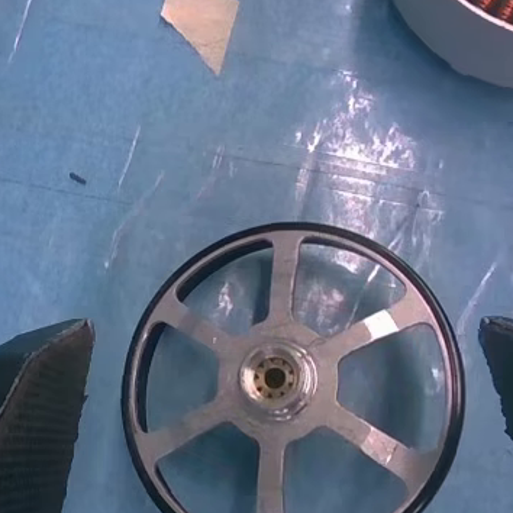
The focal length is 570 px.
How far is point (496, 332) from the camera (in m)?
0.096
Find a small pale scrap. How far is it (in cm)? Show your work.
Location: (200, 10)
Endpoints: (163, 16), (230, 35)
Span in the image = sqrt((230 - 163)^2 + (35 - 16)^2) = 70 px
Actual span: about 2.3 cm
Distance from the camera = focal length * actual span / span in the image = 570 * 2.3 / 70 = 18.7 cm
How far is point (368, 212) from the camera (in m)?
0.168
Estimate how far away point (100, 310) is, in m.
0.168
